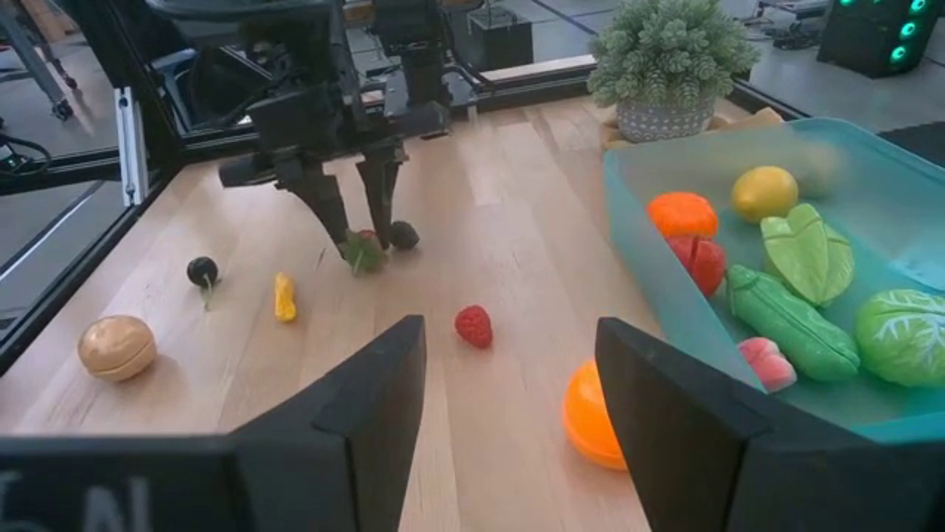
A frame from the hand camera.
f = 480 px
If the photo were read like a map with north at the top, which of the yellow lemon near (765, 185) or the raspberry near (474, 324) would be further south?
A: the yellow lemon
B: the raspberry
B
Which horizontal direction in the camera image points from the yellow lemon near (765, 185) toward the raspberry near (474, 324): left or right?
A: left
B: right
A
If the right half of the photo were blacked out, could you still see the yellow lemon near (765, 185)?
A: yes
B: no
B
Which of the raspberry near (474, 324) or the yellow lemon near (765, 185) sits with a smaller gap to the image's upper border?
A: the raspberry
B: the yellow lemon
B
